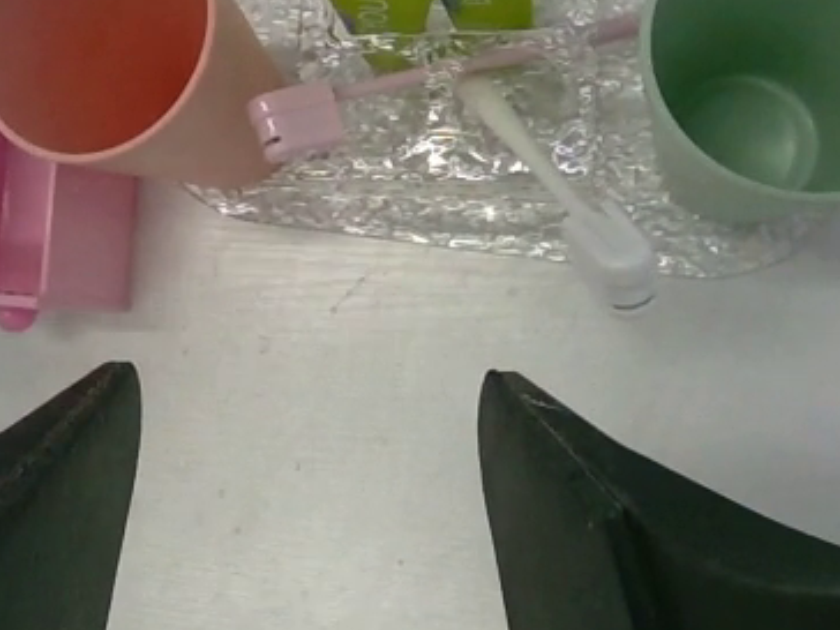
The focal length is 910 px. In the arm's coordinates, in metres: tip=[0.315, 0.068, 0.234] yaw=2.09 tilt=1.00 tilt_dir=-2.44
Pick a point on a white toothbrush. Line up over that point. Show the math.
White toothbrush: pixel (559, 185)
Spot straight below the gripper: (470, 377)
Error right in the image ≈ 0.040 m
Error up in the image ≈ 0.056 m
Image right, in the arm's axes = (cos(yaw), sin(yaw)) = (cos(2.09), sin(2.09)) = (-0.496, 0.868)
Image up, in the arm's axes = (-sin(yaw), cos(yaw)) = (-0.868, -0.496)
Move = error right * image right + error up * image up = 0.040 * (-0.496, 0.868) + 0.056 * (-0.868, -0.496) = (-0.068, 0.007) m
Goal = tip + move = (0.315, 0.068) + (-0.068, 0.007) = (0.247, 0.075) m
Length of the move = sqrt((-0.068)^2 + 0.007^2) = 0.068 m
Lined up before moving (within 0.02 m)? 0.068 >= 0.02, so no
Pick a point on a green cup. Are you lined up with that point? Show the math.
Green cup: pixel (813, 35)
Spot straight below the gripper: (470, 377)
Error right in the image ≈ 0.123 m
Error up in the image ≈ 0.114 m
Image right, in the arm's axes = (cos(yaw), sin(yaw)) = (cos(2.09), sin(2.09)) = (-0.496, 0.868)
Image up, in the arm's axes = (-sin(yaw), cos(yaw)) = (-0.868, -0.496)
Move = error right * image right + error up * image up = 0.123 * (-0.496, 0.868) + 0.114 * (-0.868, -0.496) = (-0.160, 0.050) m
Goal = tip + move = (0.315, 0.068) + (-0.160, 0.050) = (0.155, 0.118) m
Length of the move = sqrt((-0.160)^2 + 0.050^2) = 0.168 m
Lined up (within 0.02 m)? 0.168 >= 0.02, so no
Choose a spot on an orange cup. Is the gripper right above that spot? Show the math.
Orange cup: pixel (109, 35)
Spot straight below the gripper: (470, 377)
Error right in the image ≈ -0.127 m
Error up in the image ≈ 0.130 m
Image right, in the arm's axes = (cos(yaw), sin(yaw)) = (cos(2.09), sin(2.09)) = (-0.496, 0.868)
Image up, in the arm's axes = (-sin(yaw), cos(yaw)) = (-0.868, -0.496)
Move = error right * image right + error up * image up = -0.127 * (-0.496, 0.868) + 0.130 * (-0.868, -0.496) = (-0.050, -0.175) m
Goal = tip + move = (0.315, 0.068) + (-0.050, -0.175) = (0.265, -0.107) m
Length of the move = sqrt((-0.050)^2 + (-0.175)^2) = 0.182 m
Lined up (within 0.02 m)? 0.182 >= 0.02, so no
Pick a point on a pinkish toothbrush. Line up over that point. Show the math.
Pinkish toothbrush: pixel (398, 75)
Spot straight below the gripper: (470, 377)
Error right in the image ≈ -0.016 m
Error up in the image ≈ 0.107 m
Image right, in the arm's axes = (cos(yaw), sin(yaw)) = (cos(2.09), sin(2.09)) = (-0.496, 0.868)
Image up, in the arm's axes = (-sin(yaw), cos(yaw)) = (-0.868, -0.496)
Move = error right * image right + error up * image up = -0.016 * (-0.496, 0.868) + 0.107 * (-0.868, -0.496) = (-0.085, -0.067) m
Goal = tip + move = (0.315, 0.068) + (-0.085, -0.067) = (0.230, 0.001) m
Length of the move = sqrt((-0.085)^2 + (-0.067)^2) = 0.108 m
Lined up before moving (within 0.02 m)? 0.108 >= 0.02, so no
